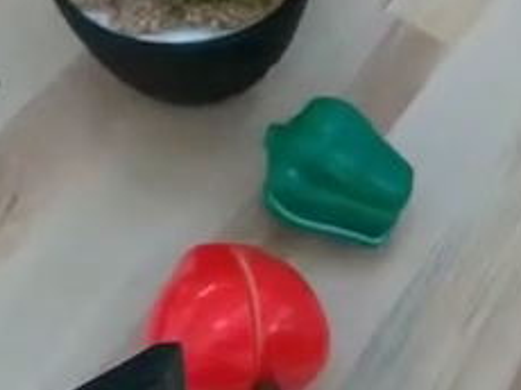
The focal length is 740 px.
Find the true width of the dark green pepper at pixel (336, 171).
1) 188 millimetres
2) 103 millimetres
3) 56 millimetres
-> 3) 56 millimetres
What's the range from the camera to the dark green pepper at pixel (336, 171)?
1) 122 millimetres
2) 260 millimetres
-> 2) 260 millimetres
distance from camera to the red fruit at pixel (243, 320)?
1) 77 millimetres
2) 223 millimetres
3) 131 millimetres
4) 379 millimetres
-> 2) 223 millimetres
